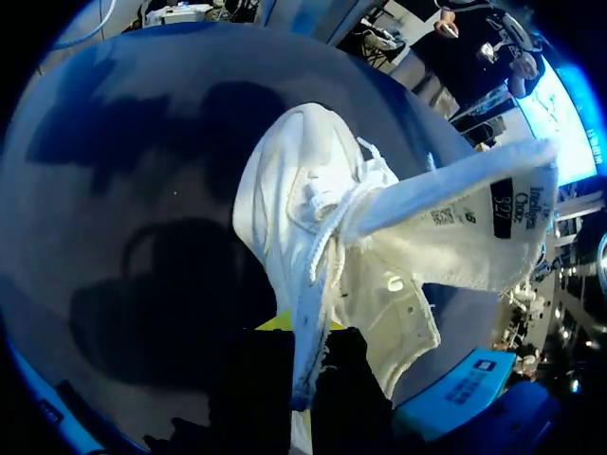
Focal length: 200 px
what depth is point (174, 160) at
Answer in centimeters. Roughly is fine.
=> 15 centimeters.
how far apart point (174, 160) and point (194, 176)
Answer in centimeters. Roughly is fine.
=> 3 centimeters.
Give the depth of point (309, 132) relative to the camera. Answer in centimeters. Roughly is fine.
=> 12 centimeters.
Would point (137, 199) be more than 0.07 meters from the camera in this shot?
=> Yes.
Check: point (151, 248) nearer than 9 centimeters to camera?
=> No.
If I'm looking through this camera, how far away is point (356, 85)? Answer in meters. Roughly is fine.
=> 0.26 meters.
